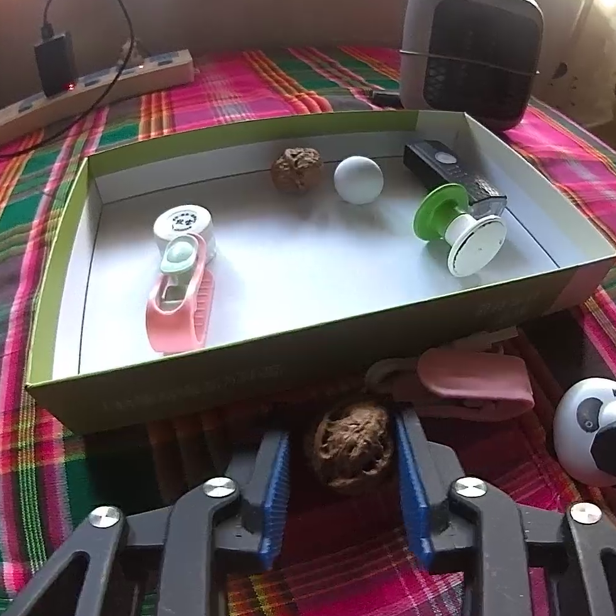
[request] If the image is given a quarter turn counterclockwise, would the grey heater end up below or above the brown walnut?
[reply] above
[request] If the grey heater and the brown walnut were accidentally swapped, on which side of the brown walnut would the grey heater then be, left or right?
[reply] left
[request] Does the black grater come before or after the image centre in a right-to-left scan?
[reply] before
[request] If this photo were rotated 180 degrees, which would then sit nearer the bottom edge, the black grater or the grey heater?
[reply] the grey heater
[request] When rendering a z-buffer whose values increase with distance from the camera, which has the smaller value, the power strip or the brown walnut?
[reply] the brown walnut
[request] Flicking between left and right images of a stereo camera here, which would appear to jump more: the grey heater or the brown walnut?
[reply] the brown walnut
